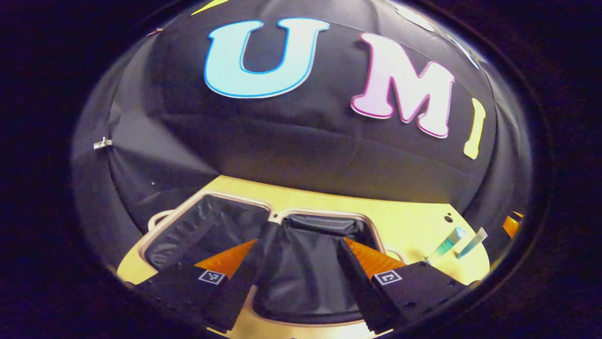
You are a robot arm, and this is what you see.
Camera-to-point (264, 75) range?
Around 301 mm
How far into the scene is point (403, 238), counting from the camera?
Around 364 mm
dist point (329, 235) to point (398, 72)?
Around 516 mm
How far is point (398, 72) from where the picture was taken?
Around 266 mm
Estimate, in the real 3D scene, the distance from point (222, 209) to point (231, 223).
Around 60 mm
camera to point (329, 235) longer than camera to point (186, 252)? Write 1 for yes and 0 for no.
1
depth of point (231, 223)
Around 311 mm
